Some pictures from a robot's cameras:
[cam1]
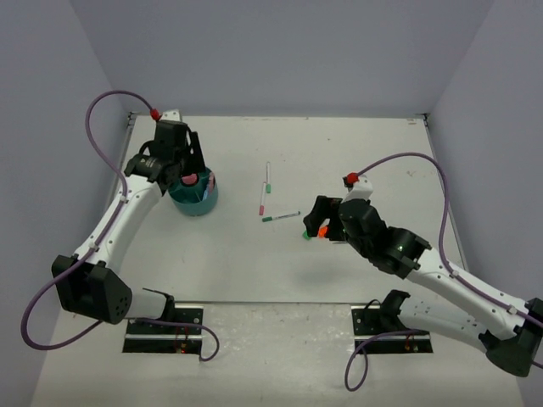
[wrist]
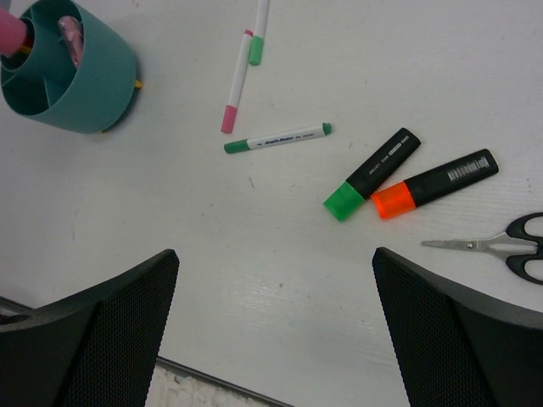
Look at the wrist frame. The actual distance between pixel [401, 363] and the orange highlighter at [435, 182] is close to 21.1 centimeters.
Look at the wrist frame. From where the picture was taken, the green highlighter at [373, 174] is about 30.9 centimeters away.
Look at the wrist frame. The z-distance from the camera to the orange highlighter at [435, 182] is 29.0 centimeters.
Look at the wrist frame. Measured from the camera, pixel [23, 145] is 53.1 centimeters away.
